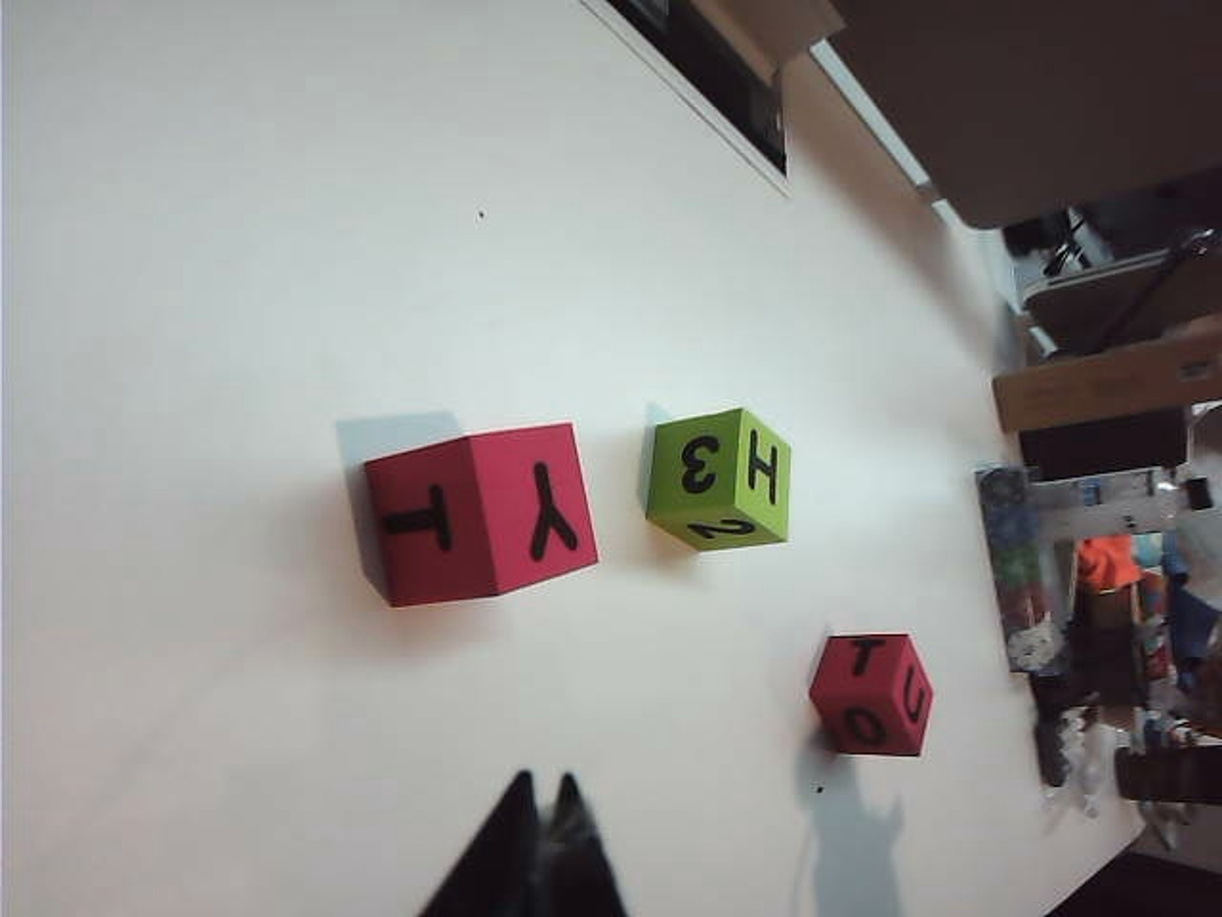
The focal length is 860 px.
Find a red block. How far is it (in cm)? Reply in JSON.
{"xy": [482, 514], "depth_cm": 26.0}
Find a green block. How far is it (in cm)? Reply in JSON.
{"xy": [718, 478], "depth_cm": 39.5}
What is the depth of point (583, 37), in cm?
44.1
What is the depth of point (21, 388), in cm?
21.3
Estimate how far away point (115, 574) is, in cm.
22.3
